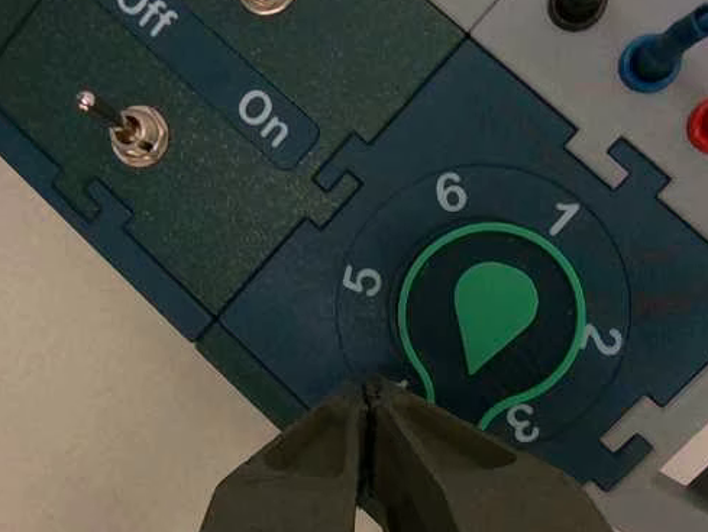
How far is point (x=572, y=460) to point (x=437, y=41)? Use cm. 11.2 centimetres.
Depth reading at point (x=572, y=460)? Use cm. 15.7 centimetres.
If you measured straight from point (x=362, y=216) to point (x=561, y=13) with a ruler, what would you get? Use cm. 6.9 centimetres.
